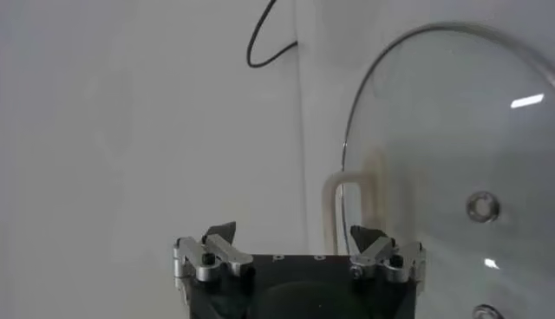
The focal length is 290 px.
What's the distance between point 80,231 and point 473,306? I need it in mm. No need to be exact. 627 millimetres.
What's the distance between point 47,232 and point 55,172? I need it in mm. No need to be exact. 117 millimetres.
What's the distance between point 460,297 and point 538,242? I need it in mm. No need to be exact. 65 millimetres.
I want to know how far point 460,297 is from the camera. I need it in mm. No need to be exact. 178 millimetres.
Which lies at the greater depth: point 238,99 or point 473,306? Point 238,99.
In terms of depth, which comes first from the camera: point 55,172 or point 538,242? Point 538,242.
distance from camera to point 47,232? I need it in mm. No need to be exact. 539 millimetres.
